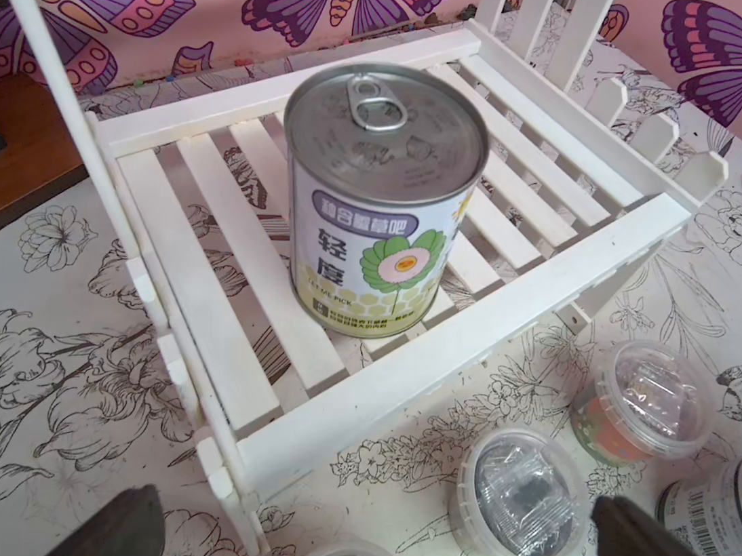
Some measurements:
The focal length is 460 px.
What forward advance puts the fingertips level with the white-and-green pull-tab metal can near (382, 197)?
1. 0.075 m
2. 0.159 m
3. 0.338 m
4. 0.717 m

1.

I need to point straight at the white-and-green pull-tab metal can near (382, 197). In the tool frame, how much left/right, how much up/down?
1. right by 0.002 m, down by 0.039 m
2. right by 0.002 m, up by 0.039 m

2.

